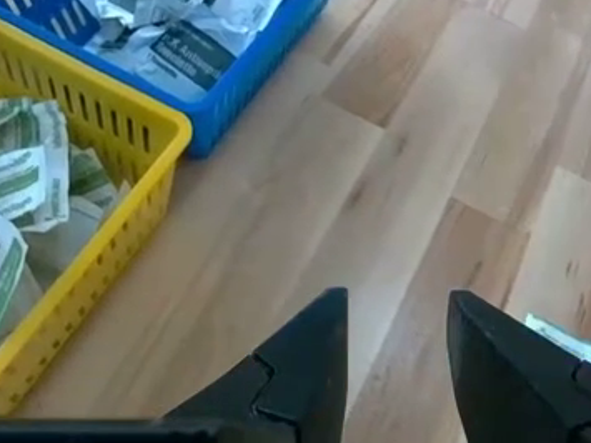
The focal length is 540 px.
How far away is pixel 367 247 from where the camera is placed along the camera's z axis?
0.24 meters

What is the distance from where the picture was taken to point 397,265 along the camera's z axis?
0.24 m

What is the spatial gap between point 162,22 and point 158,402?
156 millimetres

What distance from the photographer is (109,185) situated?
0.23 meters

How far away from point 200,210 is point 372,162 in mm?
86

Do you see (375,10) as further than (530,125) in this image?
Yes

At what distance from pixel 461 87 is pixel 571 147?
0.07 metres

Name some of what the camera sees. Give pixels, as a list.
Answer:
- yellow bin (112, 258)

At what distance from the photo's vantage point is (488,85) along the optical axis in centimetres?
29.7

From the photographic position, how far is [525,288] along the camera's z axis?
241 millimetres

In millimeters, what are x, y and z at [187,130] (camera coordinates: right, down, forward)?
(-38, -32, 197)

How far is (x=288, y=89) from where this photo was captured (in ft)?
0.93

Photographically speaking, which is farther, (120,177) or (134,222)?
(120,177)

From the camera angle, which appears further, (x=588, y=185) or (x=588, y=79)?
(x=588, y=79)

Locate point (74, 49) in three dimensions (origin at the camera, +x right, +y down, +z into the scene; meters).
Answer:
(-0.081, -0.064, 0.209)

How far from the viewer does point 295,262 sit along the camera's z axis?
240mm

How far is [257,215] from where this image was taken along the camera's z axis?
24.9 cm

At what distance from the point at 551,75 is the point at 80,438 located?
33.1 centimetres
